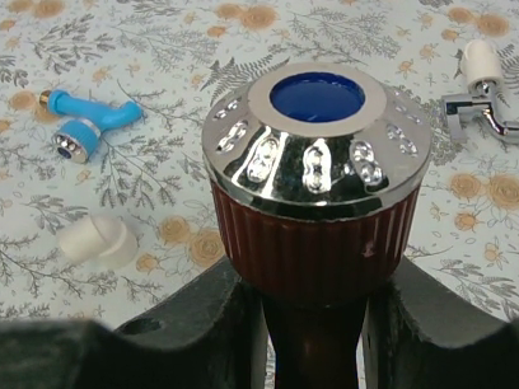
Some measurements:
Q1. how wide is the white plastic fitting located at (97, 237), more than 2 cm? Answer in JSON.
A1. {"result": true}

Q2. Depth comparison between the blue faucet and the white plastic fitting located at (97, 237): which is farther? Answer in JSON.
A2. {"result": "blue faucet"}

Q3. Longest visible extent of the white plastic fitting located at (97, 237), in centimetres? Answer in JSON.
A3. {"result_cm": 6.7}

